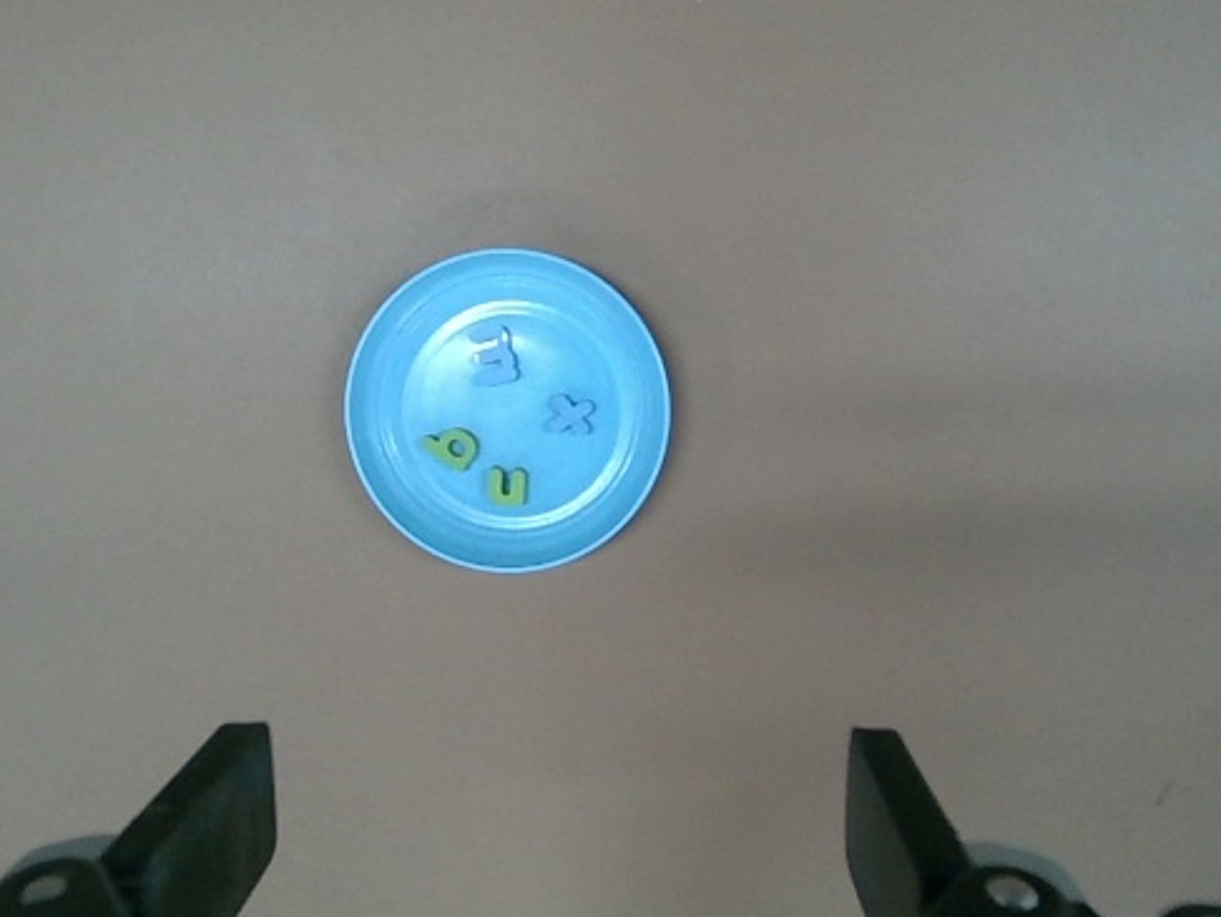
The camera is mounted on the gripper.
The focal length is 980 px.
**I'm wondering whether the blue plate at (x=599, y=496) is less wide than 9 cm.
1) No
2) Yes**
1) No

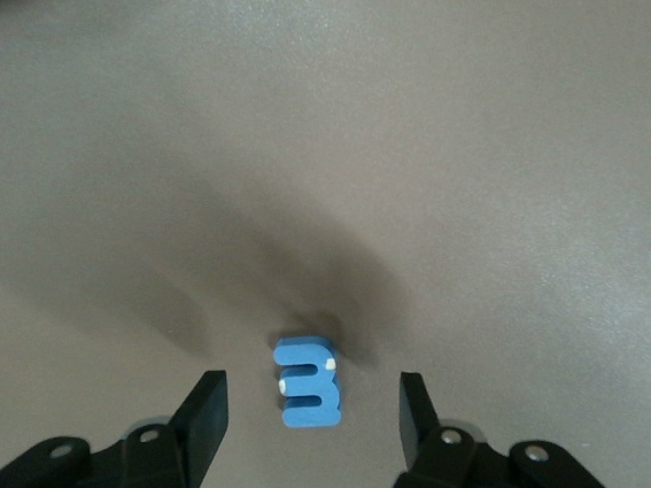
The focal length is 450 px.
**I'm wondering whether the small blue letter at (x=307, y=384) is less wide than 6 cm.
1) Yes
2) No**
1) Yes

